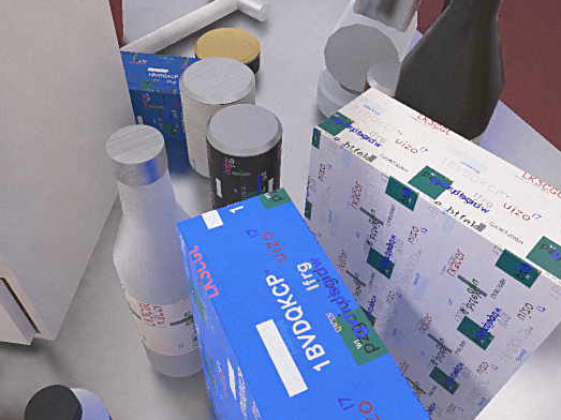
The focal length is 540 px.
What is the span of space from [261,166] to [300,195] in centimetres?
12.5

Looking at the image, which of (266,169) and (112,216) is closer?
(266,169)

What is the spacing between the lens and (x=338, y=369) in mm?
219

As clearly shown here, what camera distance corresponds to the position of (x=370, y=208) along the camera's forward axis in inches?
13.02

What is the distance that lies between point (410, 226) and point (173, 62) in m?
0.390

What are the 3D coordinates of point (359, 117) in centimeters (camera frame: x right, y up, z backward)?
(4.9, 5.7, -33.4)

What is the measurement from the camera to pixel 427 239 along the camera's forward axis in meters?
0.309

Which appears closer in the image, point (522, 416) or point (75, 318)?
point (522, 416)

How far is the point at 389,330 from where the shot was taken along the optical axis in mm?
395

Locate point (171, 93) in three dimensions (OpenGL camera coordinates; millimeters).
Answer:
(-116, 124, -567)

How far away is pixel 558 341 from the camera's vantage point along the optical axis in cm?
47.2

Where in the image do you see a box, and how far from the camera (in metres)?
(446, 250), 0.303 metres

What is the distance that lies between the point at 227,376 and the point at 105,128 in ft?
1.063

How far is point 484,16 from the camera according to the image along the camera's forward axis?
0.353m

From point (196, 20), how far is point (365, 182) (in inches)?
20.52

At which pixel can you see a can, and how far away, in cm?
(242,153), 43.8 cm

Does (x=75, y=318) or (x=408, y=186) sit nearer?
(x=408, y=186)

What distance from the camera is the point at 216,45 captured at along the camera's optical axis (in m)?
0.683

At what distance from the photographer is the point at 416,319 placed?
0.362 metres
